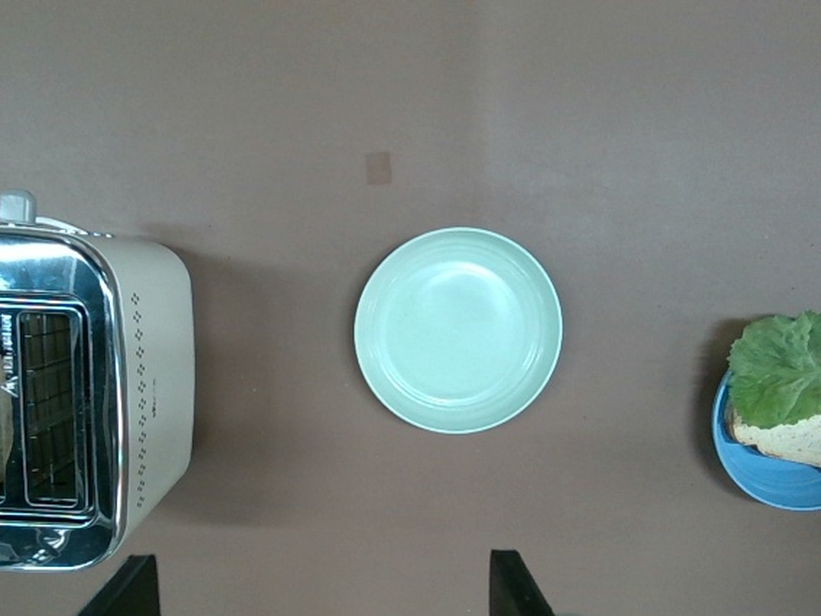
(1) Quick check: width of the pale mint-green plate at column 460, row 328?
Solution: 7.8 in
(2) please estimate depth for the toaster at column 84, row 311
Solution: 14.8 in
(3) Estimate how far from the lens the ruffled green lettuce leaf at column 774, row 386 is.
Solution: 20.7 in
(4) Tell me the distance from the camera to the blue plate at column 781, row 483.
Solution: 22.4 in
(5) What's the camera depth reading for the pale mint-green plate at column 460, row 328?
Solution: 21.7 in
